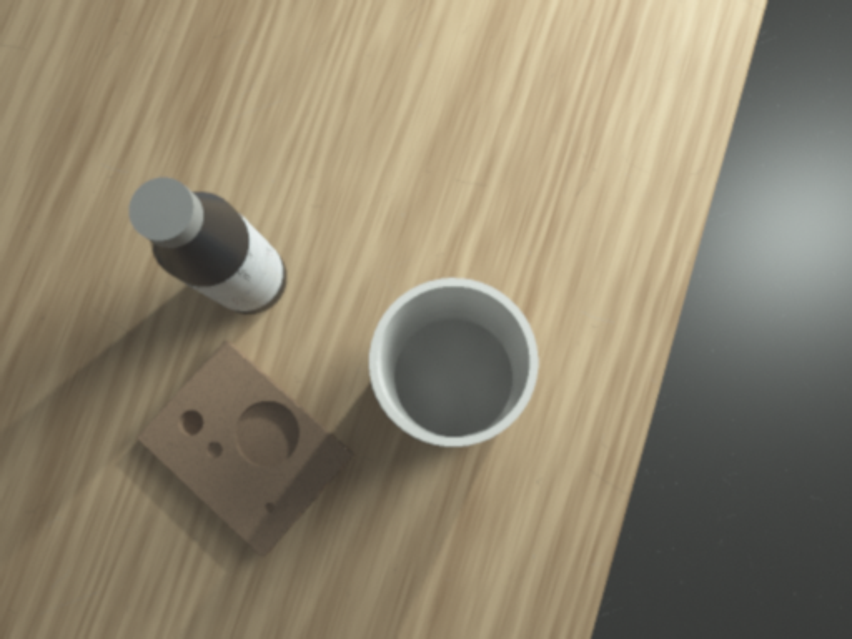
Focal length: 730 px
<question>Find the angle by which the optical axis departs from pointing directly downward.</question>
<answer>9°</answer>
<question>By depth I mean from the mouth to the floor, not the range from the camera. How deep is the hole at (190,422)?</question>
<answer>9 mm</answer>
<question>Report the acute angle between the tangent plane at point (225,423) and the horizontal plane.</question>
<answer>1°</answer>
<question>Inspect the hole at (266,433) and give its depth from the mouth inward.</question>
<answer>7 mm</answer>
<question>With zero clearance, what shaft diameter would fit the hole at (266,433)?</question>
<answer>41 mm</answer>
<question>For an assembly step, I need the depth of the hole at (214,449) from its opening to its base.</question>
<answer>4 mm</answer>
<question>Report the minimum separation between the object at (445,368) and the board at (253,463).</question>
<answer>37 mm</answer>
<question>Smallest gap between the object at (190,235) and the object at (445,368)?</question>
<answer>83 mm</answer>
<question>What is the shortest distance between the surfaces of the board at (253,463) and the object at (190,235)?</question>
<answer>19 mm</answer>
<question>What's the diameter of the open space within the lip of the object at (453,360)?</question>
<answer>75 mm</answer>
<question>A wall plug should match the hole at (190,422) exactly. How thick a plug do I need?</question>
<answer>16 mm</answer>
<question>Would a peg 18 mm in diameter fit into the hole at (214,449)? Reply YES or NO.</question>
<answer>NO</answer>
